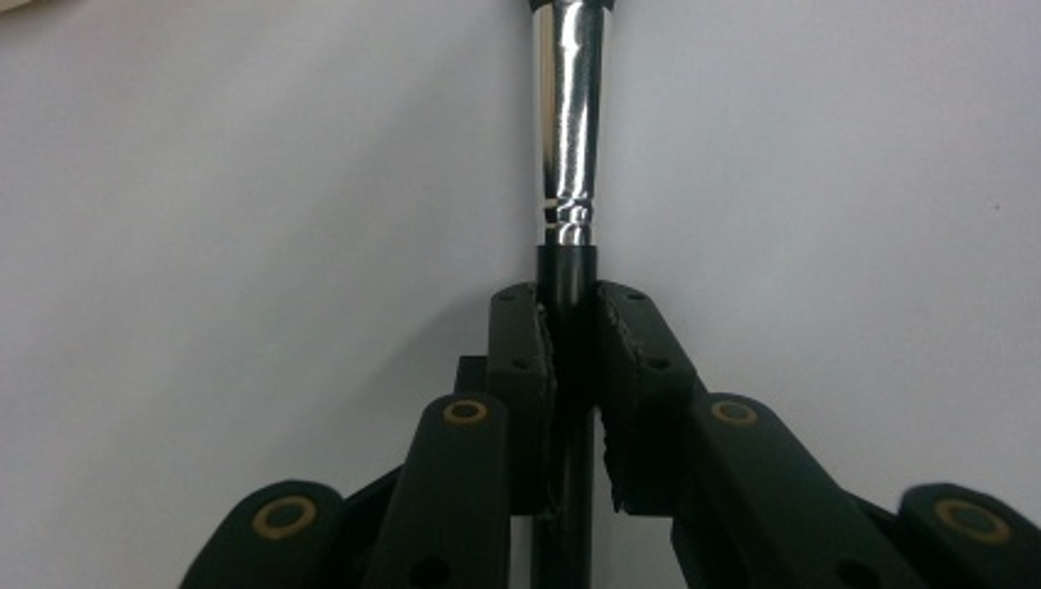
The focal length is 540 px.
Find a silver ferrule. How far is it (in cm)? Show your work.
Position in the image: (561, 153)
Edges: (535, 120), (598, 125)
Size in the image = √((598 − 535)² + (125 − 120)²) = 63 px
Real size ≈ 1.1 cm
Depth = focal length × real size ÷ size in the image = 540 × 1.1 ÷ 63 = 9.4 cm
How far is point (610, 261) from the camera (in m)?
0.112
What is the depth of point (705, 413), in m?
0.069
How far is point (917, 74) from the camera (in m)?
0.108
